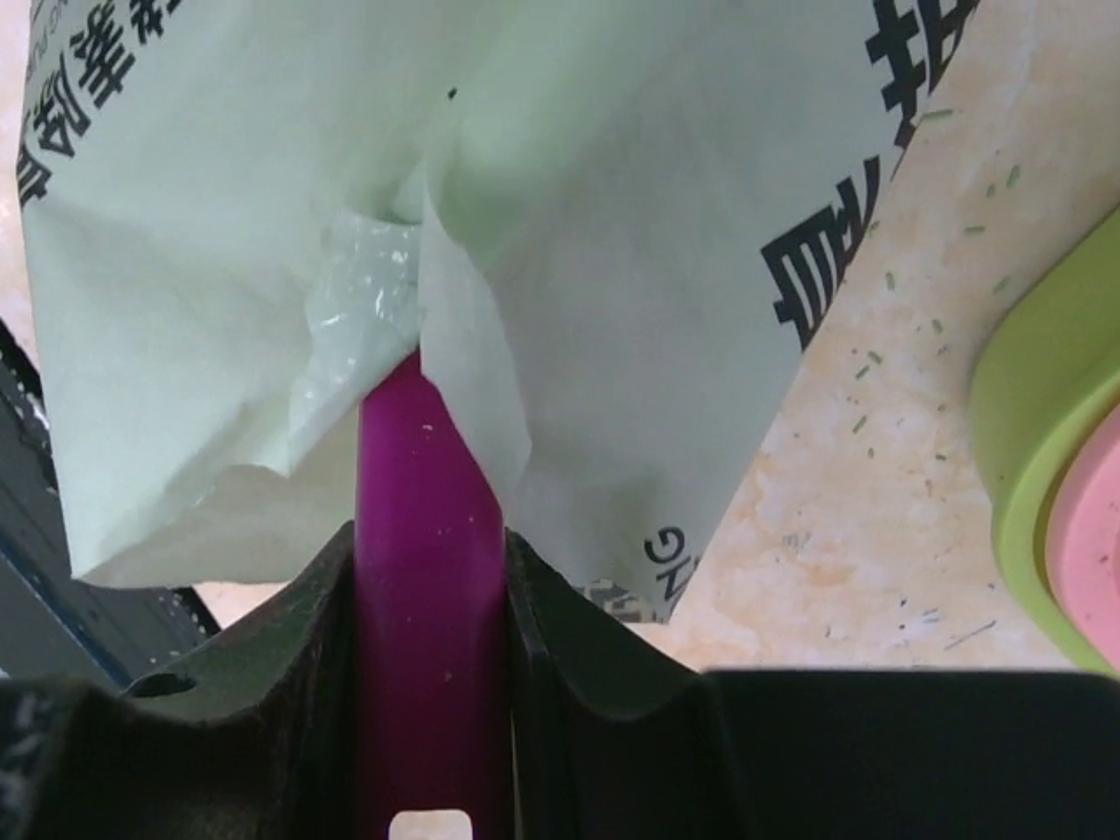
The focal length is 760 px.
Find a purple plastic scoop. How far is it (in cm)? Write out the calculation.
Location: (431, 534)
Opposite edges: (356, 597), (503, 597)
Size in pixels = 503 - 356 = 147 px
Physical size ≈ 2.1 cm
Depth = focal length × physical size / size in pixels = 760 × 2.1 / 147 = 10.9 cm
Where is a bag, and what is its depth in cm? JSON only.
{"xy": [539, 188], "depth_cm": 9.9}
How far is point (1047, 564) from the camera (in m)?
0.207
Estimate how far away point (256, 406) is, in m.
0.116
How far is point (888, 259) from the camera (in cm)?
25.4
